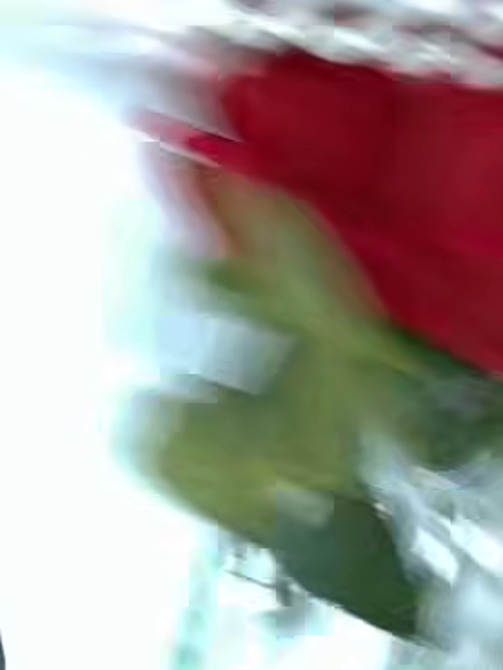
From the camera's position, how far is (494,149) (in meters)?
0.23

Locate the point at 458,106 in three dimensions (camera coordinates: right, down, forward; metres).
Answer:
(0.070, -0.077, 0.236)

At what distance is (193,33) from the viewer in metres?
0.22

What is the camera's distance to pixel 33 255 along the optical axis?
0.22 metres

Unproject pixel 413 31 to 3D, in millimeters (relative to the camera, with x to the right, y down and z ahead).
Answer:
(55, -103, 234)

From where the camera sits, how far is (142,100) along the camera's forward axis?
0.22 metres

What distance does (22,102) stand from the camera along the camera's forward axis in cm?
20.8

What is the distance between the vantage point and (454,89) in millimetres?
240

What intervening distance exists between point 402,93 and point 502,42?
0.142 ft

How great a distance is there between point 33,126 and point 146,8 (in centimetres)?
5.0

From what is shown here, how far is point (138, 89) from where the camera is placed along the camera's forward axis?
21.7 centimetres

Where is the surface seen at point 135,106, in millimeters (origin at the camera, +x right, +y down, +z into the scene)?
(-37, -72, 218)

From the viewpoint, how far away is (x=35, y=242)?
22.2 cm

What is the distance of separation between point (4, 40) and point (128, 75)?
0.123ft

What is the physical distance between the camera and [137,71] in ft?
0.70
